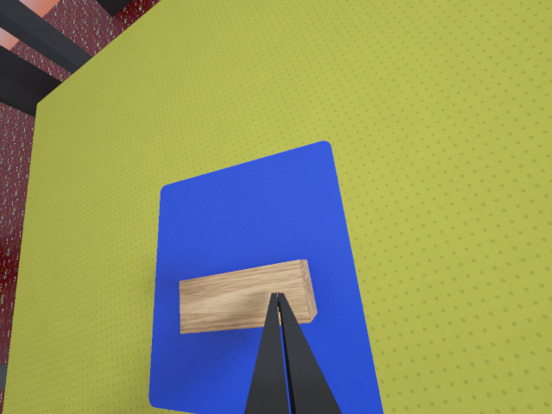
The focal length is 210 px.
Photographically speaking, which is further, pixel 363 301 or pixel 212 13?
pixel 212 13

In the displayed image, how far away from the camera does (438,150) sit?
0.22 m

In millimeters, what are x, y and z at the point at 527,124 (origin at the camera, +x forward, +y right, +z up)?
(197, 238, 78)

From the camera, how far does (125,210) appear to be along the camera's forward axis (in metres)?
0.37

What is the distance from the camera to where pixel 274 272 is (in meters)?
0.21

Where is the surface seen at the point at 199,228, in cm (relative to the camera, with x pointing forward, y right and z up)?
(30.2, -11.1, -3.1)

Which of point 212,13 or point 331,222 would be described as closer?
point 331,222

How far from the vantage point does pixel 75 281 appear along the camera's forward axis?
37.2cm

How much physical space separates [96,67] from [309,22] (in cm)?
55.5

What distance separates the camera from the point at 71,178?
453 millimetres

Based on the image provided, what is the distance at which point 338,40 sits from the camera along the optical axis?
293 mm

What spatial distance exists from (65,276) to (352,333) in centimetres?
49.9

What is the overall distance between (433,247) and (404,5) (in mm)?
307

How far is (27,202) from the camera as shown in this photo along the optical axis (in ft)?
1.63

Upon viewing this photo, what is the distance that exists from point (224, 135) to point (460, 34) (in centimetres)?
31.5

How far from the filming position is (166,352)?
0.904 ft

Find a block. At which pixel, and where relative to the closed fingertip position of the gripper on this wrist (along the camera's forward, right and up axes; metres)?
(245,297), offset (0.041, -0.033, -0.018)

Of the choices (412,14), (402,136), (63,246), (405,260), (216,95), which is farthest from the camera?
(63,246)
